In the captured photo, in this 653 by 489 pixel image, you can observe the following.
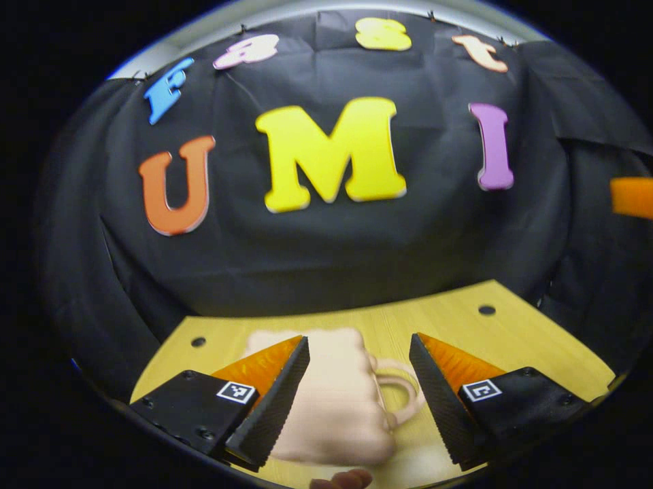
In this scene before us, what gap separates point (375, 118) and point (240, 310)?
2.288ft

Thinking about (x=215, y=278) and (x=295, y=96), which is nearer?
(x=295, y=96)

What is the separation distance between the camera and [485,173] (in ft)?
1.488

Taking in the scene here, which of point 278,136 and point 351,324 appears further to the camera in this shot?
point 351,324

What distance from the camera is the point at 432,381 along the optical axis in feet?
0.252

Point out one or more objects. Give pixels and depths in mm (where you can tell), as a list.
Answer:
- black cloth wall (337, 251): 534 mm
- small pale pink suitcase (337, 401)
- wooden table (514, 339): 326 mm

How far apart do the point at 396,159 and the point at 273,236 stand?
36.5 centimetres

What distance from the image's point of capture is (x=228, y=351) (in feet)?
1.574

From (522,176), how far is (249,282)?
2.973ft

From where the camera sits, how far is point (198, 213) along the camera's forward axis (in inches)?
20.52

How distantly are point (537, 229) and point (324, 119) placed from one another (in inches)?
31.02

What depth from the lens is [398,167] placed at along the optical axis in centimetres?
46.1

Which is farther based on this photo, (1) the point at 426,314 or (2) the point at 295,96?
(1) the point at 426,314

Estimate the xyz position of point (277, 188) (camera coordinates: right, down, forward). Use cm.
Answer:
(-12.0, -14.9, 49.3)

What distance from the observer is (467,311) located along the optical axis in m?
0.485

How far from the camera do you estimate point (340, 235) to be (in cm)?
51.9

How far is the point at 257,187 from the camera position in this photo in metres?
0.503

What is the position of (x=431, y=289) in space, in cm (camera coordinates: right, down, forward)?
(30.7, 15.4, 57.7)
